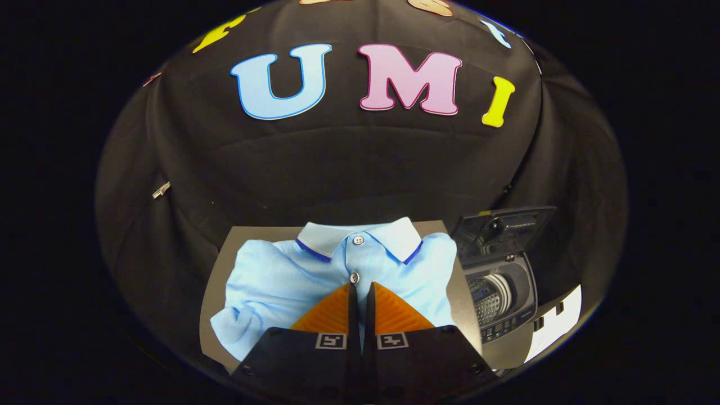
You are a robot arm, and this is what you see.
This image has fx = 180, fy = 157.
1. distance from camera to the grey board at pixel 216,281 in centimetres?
20.0 centimeters.
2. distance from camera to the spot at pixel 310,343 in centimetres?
5.6 centimeters.
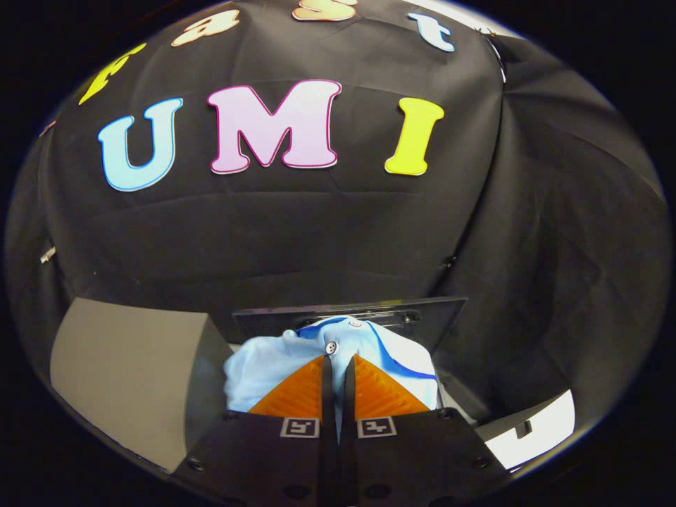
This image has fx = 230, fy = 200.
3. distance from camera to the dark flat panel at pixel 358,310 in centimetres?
30.6 centimeters.
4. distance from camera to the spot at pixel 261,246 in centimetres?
73.5 centimeters.
